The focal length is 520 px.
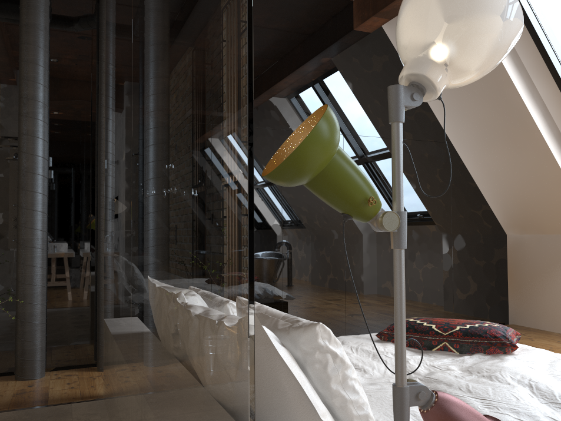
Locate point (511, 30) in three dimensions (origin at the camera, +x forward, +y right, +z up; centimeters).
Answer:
(104, 46, 36)

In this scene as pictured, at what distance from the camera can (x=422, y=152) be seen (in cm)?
549

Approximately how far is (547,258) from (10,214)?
5044 millimetres

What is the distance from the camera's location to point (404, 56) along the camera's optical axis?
109cm

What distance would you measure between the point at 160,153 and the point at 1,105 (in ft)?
10.3

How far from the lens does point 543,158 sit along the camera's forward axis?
4820 millimetres

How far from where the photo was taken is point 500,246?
5848 mm

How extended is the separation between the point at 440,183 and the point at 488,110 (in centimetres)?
93

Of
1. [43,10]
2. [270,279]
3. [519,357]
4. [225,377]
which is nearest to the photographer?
[225,377]

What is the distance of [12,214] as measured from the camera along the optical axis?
157 inches

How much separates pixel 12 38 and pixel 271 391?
3783 mm

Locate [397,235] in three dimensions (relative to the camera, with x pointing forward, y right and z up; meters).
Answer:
(1.03, 0.23, -0.05)

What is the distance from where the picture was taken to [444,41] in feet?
3.35

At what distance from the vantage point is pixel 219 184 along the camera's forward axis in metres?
0.93

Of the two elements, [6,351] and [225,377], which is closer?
[225,377]

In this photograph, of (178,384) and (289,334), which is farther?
(289,334)

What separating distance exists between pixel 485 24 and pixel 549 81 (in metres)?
4.09

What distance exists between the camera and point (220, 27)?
0.93 metres

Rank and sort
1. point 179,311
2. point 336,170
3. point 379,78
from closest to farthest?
point 336,170, point 179,311, point 379,78

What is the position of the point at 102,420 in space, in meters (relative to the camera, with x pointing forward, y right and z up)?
(2.92, -1.00, -1.17)

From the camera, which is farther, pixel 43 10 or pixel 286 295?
pixel 286 295

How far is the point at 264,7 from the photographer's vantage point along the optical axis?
486cm

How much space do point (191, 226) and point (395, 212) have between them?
431 millimetres
